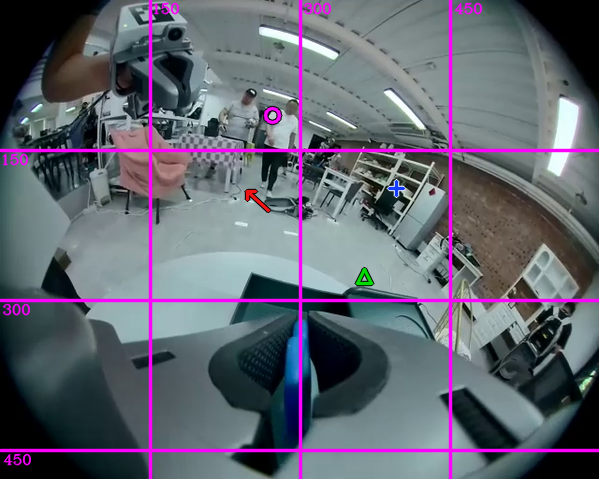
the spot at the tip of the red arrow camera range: 2.3 metres
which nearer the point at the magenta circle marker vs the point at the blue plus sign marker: the point at the magenta circle marker
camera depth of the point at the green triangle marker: 1.5 metres
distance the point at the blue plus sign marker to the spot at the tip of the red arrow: 3.5 metres
